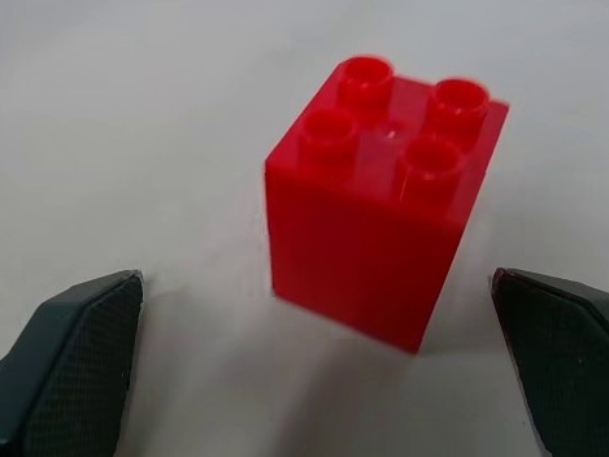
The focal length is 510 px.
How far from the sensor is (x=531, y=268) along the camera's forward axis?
11.5 centimetres

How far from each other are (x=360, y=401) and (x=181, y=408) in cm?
3.5

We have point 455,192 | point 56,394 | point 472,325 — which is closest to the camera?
point 56,394

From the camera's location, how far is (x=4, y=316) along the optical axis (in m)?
0.109

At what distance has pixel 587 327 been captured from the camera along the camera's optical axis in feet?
0.241

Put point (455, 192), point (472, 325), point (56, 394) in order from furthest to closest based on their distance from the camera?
point (472, 325) → point (455, 192) → point (56, 394)

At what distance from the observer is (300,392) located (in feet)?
0.330

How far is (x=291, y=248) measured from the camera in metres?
0.098

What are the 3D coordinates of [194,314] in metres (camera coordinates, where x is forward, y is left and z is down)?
(0.111, 0.024, 0.019)

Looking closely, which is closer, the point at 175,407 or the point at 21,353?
the point at 21,353

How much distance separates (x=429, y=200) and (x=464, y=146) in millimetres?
16

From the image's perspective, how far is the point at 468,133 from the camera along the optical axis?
0.295 ft

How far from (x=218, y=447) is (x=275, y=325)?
0.028 meters

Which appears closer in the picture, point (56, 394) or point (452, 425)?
point (56, 394)

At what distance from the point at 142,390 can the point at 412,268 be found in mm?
58

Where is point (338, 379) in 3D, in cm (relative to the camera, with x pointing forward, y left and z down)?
(10.3, -0.7, 3.0)

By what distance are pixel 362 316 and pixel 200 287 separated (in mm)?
37

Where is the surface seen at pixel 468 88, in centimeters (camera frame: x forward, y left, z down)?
(9.4, -2.9, -2.5)

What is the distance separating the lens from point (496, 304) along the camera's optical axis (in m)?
0.109

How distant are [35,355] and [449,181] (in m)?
0.063

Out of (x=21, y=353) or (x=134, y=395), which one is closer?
(x=21, y=353)

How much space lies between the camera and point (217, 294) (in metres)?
0.115

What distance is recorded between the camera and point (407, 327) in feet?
0.326
